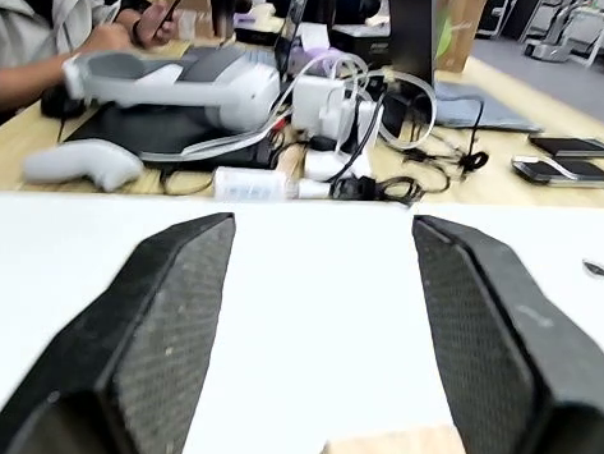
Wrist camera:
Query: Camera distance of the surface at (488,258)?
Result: About 6.8 centimetres.
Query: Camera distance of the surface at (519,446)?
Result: About 5.4 centimetres.
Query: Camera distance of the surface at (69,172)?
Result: About 45.6 centimetres.
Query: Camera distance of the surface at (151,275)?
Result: About 6.7 centimetres.
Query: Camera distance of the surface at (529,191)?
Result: About 57.0 centimetres.
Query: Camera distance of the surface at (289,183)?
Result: About 46.9 centimetres.
